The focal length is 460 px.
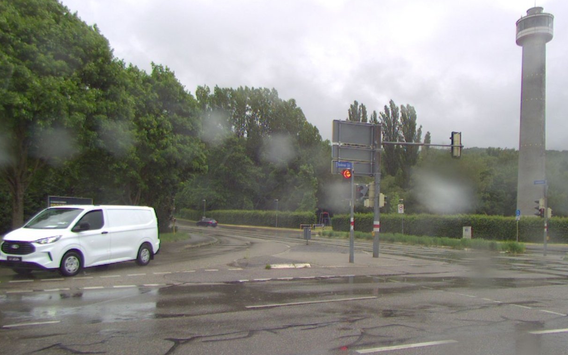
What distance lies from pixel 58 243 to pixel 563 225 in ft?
159

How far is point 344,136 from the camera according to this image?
847 inches

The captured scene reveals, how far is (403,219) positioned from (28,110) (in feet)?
149

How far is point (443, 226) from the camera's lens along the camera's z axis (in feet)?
170

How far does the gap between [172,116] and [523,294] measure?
82.0 feet

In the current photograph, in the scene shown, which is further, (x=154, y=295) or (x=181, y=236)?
(x=181, y=236)

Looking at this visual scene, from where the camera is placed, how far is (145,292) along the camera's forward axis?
50.4ft

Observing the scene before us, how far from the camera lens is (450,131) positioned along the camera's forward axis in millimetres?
23939

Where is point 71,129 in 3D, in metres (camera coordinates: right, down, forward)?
(-9.28, -1.98, 20.48)

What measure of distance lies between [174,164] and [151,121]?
3.01m

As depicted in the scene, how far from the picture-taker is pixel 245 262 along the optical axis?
14822 millimetres

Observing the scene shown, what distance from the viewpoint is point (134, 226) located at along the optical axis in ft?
49.4

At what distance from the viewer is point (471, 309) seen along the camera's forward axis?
7.76 m

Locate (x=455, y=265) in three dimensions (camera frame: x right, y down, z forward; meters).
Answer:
(6.04, 2.98, 15.83)

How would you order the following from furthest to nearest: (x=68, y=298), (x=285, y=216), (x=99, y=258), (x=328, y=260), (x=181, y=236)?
(x=285, y=216) → (x=181, y=236) → (x=328, y=260) → (x=99, y=258) → (x=68, y=298)

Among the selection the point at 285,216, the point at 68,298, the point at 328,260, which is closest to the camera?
the point at 68,298

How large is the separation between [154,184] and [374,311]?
24.0 m

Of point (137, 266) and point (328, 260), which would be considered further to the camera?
point (328, 260)

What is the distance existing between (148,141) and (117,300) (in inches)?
628

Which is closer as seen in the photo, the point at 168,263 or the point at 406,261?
the point at 168,263

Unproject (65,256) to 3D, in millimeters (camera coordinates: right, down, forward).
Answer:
(-5954, 2073, 12505)

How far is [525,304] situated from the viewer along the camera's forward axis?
26.8 feet

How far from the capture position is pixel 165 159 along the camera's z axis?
2868 centimetres
